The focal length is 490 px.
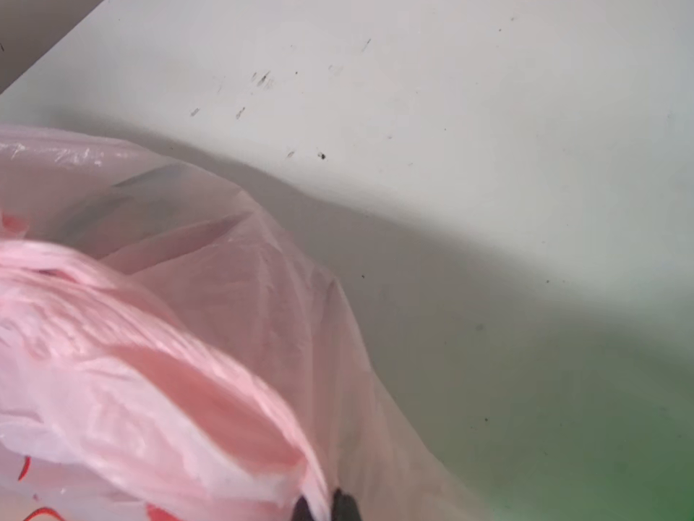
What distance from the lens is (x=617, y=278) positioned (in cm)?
27.9

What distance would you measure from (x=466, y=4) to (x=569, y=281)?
244 mm

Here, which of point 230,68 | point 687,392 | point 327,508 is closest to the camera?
point 327,508

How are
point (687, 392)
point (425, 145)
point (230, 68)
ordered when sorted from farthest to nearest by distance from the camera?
point (230, 68), point (425, 145), point (687, 392)

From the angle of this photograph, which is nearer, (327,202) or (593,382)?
(593,382)

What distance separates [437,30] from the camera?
15.56 inches

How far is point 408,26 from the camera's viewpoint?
1.318ft

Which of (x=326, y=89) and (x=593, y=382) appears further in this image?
(x=326, y=89)

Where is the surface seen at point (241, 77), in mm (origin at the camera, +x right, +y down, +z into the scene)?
(-90, -146, 403)

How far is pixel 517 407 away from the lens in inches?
10.05

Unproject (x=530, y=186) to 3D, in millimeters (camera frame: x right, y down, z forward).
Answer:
(115, -45, 314)

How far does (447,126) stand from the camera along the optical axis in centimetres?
34.7

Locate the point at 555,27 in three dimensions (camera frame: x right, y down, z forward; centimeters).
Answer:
(16.0, -16.9, 37.6)

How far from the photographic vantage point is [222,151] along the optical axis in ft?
1.203

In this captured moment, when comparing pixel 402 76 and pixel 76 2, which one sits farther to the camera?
pixel 76 2

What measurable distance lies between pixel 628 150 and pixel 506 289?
123 millimetres

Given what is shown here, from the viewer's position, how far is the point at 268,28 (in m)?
0.428

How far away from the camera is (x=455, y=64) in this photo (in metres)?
0.374

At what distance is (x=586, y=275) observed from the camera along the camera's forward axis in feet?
0.925

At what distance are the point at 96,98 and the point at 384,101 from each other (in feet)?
0.848

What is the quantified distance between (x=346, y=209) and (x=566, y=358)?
15.4cm

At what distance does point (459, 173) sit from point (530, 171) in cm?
4.4

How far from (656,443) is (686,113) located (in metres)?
0.203
